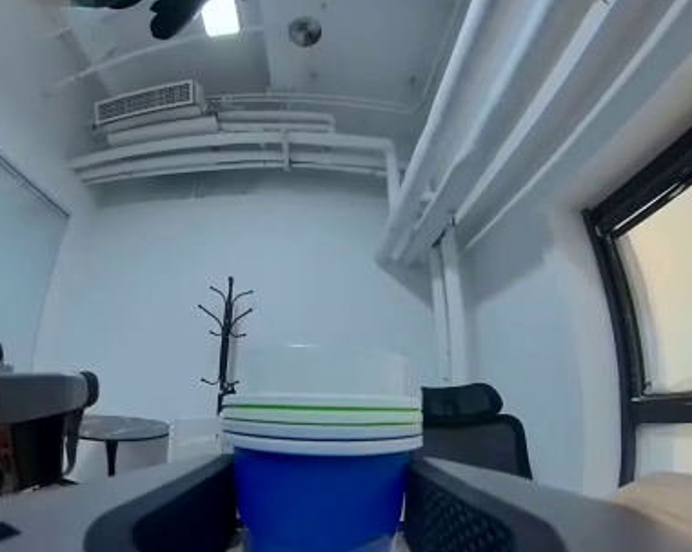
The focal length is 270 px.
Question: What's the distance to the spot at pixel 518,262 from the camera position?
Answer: 1.30 metres

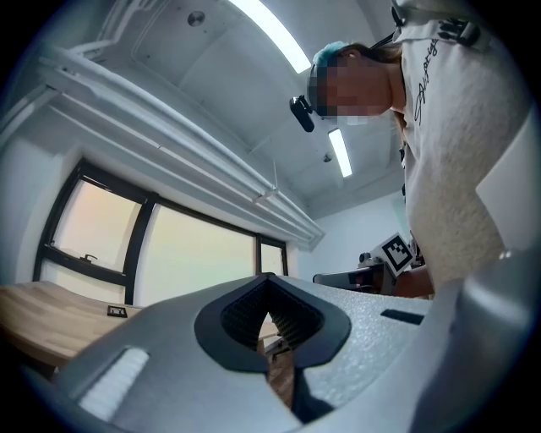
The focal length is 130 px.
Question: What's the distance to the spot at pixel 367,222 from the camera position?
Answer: 2.73 metres

